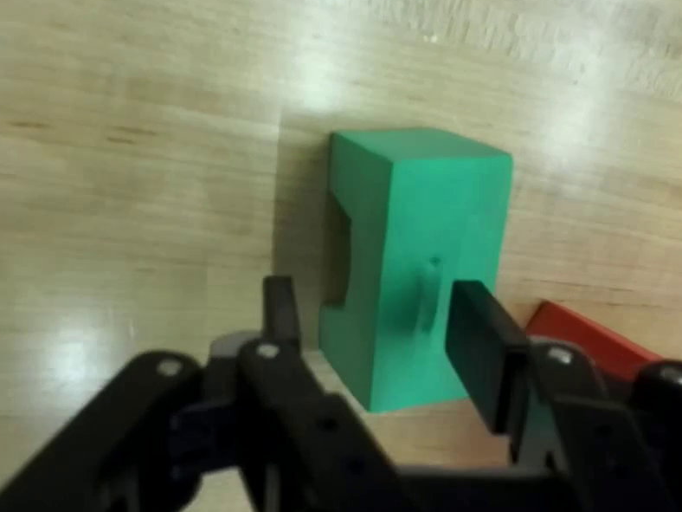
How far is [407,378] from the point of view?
0.593 feet

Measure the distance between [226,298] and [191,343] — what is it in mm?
18

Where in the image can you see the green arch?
(440, 215)

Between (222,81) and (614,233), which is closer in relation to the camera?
(222,81)

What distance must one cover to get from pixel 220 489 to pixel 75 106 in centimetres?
14.2

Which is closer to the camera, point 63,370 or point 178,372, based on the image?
point 178,372

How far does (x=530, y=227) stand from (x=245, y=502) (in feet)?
0.469

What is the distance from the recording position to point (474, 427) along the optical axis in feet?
0.869

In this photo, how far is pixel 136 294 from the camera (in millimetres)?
181

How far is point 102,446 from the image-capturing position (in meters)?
0.091

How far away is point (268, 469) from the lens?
3.98 inches

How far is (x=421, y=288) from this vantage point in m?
0.171

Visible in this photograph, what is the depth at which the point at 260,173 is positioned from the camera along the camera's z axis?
183 millimetres

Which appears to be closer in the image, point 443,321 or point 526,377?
point 526,377

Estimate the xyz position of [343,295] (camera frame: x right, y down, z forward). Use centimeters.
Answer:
(0.0, 1.3, 21.0)

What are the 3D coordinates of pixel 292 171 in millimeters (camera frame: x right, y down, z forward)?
(-15, -25, 187)

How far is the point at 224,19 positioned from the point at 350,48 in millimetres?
38

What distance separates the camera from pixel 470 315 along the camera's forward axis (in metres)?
0.165
